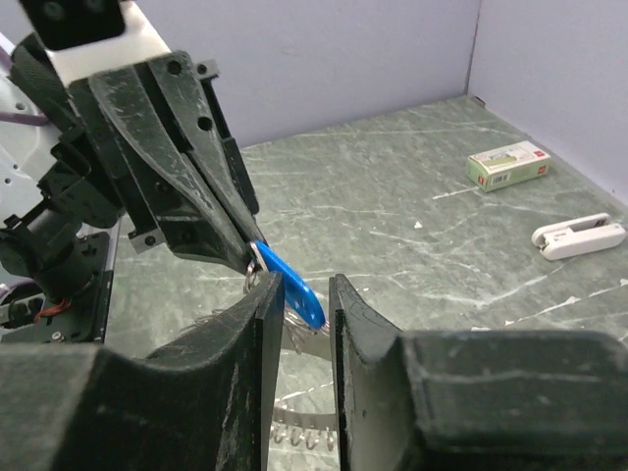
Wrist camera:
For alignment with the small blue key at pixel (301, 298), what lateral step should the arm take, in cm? The side offset from the fingertips to the small blue key at pixel (301, 298) works out to 0.4 cm left.
